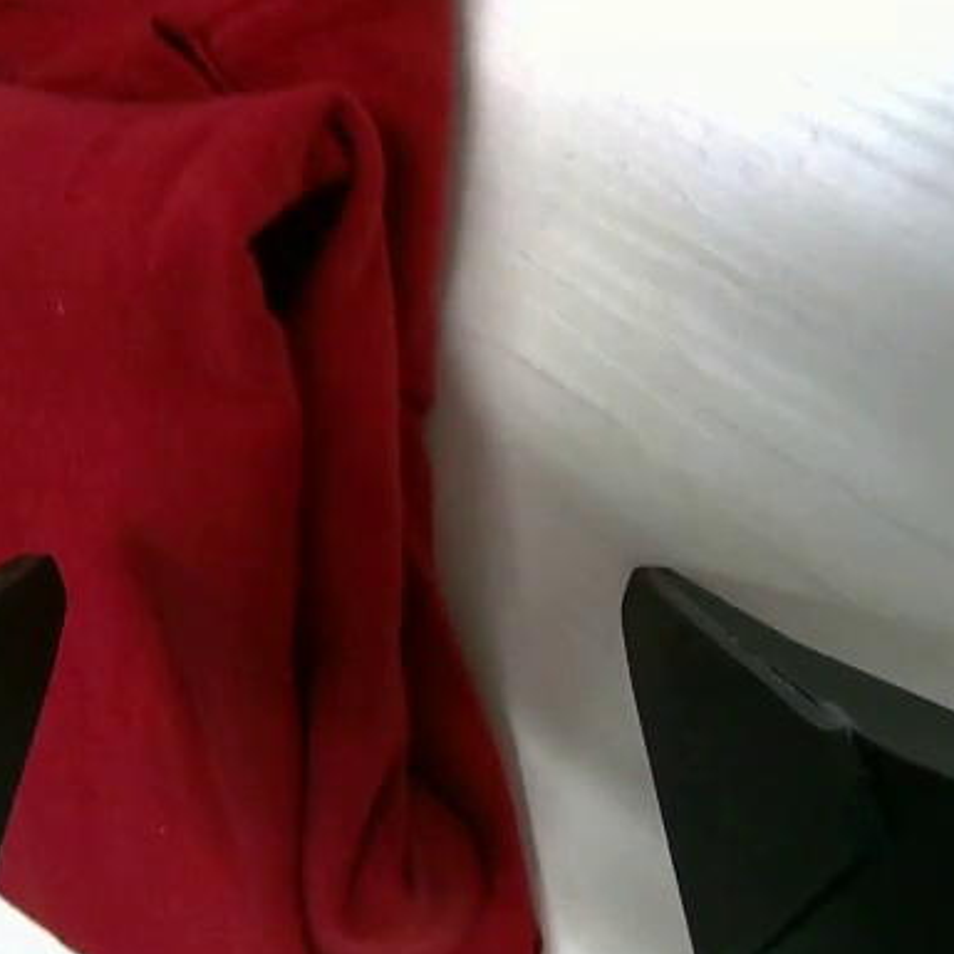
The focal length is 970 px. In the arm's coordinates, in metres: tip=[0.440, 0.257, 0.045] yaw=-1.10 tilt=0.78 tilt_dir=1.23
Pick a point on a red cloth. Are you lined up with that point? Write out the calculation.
Red cloth: pixel (75, 293)
Going straight down, the gripper lands at: (347, 587)
Offset right in the image ≈ -0.039 m
Offset up in the image ≈ 0.043 m
Image right, in the arm's axes = (cos(yaw), sin(yaw)) = (cos(-1.10), sin(-1.10)) = (0.454, -0.891)
Image up, in the arm's axes = (-sin(yaw), cos(yaw)) = (0.891, 0.454)
Move = offset right × image right + offset up × image up = -0.039 × (0.454, -0.891) + 0.043 × (0.891, 0.454) = (0.021, 0.054) m
Target = tip + move = (0.440, 0.257) + (0.021, 0.054) = (0.461, 0.311) m
Distance to move = √(0.021² + 0.054²) = 0.058 m
Lined up (within 0.02 m)? 0.058 ≥ 0.02, so no
